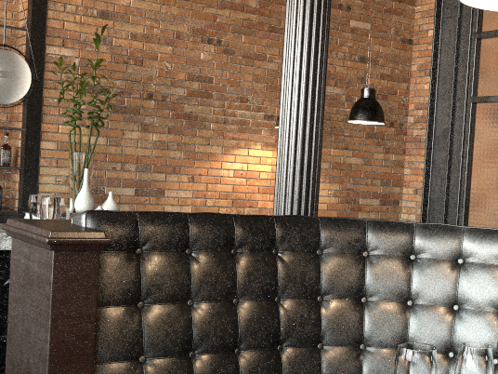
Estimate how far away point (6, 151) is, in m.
6.864
